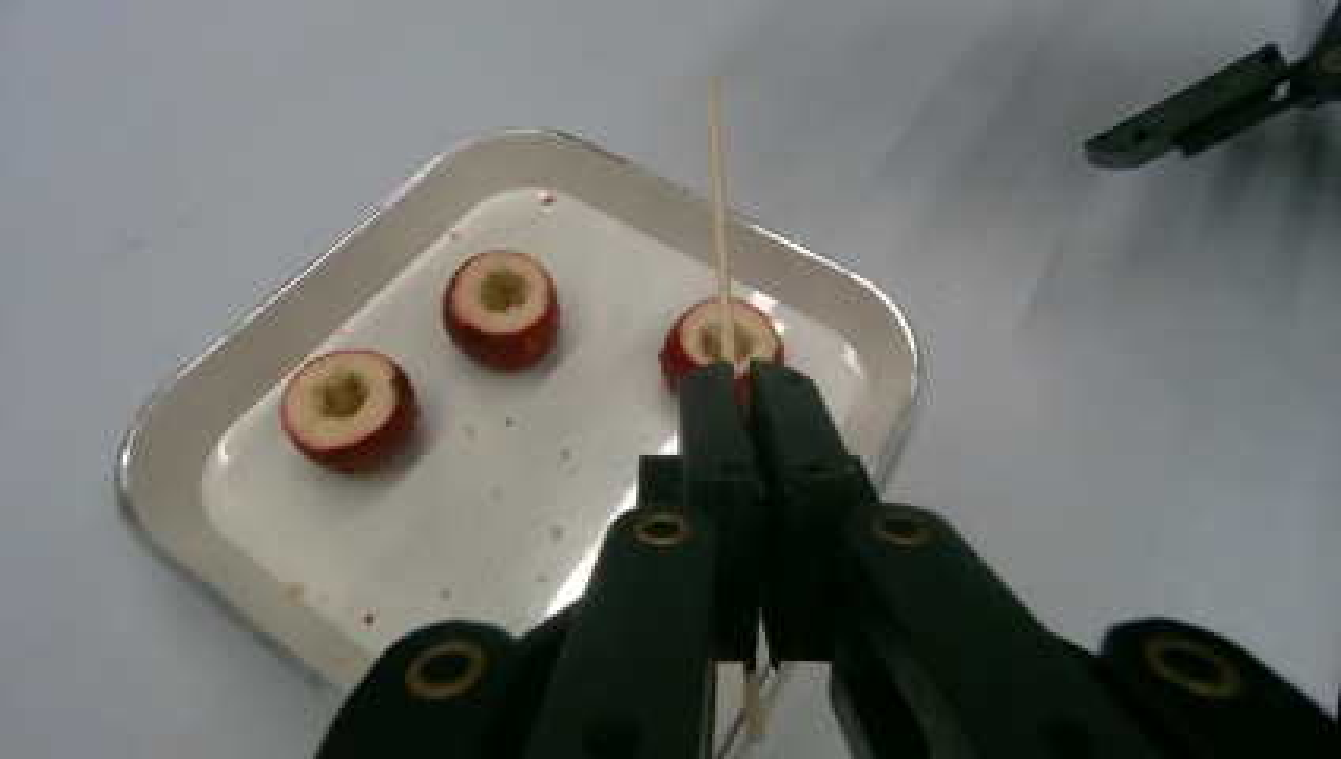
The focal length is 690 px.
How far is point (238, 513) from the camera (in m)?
0.162
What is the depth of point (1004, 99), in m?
0.259
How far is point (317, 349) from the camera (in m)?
0.186
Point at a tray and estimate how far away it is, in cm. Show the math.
Location: (336, 561)
Opposite edges: (224, 610), (711, 205)
Size in the image = √((711 − 224)² + (610 − 205)²) = 633 px
Real size ≈ 15.2 cm
Depth = focal length × real size ÷ size in the image = 690 × 15.2 ÷ 633 = 16.6 cm
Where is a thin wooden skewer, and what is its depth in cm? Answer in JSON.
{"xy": [729, 333], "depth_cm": 16.0}
